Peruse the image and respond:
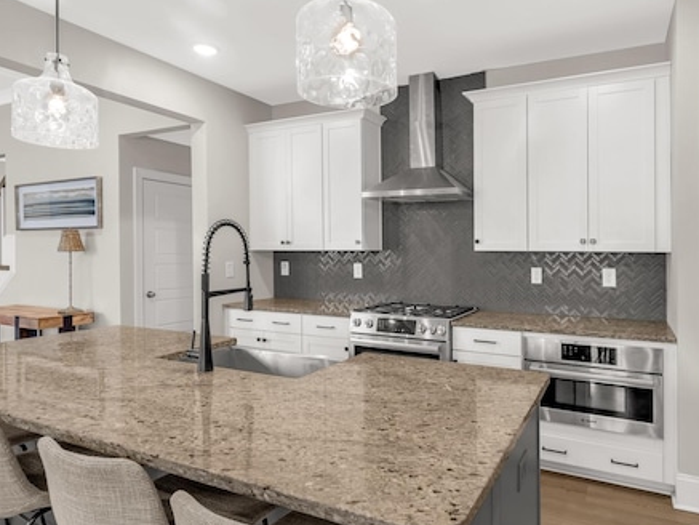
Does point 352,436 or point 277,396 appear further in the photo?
point 277,396

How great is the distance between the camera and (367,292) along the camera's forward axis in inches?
167

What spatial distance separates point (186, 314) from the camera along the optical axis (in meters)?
5.38

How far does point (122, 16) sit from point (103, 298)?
2.75m

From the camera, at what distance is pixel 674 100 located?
7.98ft

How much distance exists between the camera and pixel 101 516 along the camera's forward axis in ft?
4.04

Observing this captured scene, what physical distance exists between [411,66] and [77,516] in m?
3.27

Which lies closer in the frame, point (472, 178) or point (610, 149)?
point (610, 149)

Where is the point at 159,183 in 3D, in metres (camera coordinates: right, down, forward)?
(-1.91, -0.82, 5.09)

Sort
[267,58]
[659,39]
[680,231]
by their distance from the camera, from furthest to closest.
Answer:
[267,58] → [659,39] → [680,231]

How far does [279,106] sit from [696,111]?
354 cm

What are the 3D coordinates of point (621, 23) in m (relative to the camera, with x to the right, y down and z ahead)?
(1.67, -1.47, 2.68)

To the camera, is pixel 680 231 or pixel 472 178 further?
pixel 472 178

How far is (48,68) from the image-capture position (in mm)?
2257

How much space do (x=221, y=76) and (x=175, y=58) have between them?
0.42 m

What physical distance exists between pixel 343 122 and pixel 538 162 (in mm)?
1625

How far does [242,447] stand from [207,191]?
3.21m

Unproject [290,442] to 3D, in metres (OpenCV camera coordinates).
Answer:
(-0.14, 0.44, 1.19)

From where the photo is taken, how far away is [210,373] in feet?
6.17

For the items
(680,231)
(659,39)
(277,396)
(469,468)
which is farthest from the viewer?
(659,39)

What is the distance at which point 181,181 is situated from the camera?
5.28m

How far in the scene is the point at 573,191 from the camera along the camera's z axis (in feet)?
9.67

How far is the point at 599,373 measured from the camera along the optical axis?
2626mm
